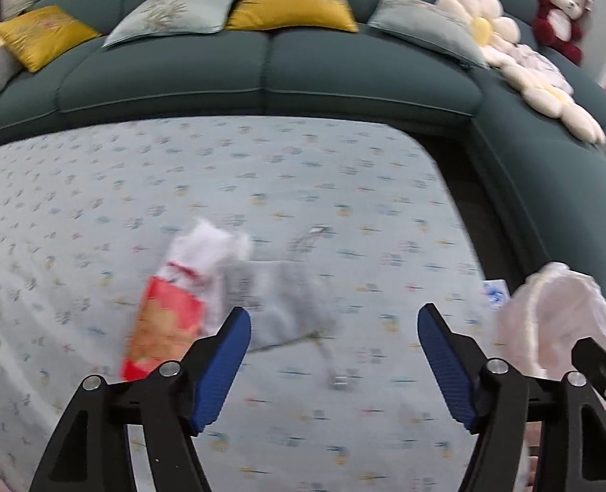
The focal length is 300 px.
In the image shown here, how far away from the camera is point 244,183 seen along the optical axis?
345mm

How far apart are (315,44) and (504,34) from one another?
3.428 feet

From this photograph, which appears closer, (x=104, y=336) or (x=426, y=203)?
(x=104, y=336)

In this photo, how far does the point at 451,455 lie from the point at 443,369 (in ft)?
0.676

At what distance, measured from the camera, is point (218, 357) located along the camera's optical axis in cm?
8.8

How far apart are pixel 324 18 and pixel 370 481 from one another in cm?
107.4

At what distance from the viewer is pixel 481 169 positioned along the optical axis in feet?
2.684

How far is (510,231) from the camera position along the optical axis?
699 mm

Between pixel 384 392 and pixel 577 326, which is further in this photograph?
pixel 577 326

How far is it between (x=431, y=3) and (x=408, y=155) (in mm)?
1154

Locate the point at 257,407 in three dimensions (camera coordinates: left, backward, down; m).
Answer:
(0.040, -0.216, 0.133)

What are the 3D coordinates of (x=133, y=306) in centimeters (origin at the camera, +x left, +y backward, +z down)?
(16.6, -24.9, 6.0)

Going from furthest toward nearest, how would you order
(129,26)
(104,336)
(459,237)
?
(129,26) → (459,237) → (104,336)

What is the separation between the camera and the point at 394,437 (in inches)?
8.15

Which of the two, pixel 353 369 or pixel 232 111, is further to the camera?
pixel 232 111

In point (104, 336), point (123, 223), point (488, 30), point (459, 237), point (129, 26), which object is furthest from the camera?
point (488, 30)

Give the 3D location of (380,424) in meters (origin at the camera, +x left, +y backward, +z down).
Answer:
(-0.062, -0.214, 0.154)

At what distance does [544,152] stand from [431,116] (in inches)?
14.98

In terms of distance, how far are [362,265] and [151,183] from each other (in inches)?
10.75

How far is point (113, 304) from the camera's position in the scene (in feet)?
0.811

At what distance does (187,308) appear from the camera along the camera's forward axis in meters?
0.231

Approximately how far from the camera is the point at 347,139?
0.412 m

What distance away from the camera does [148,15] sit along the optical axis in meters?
0.632
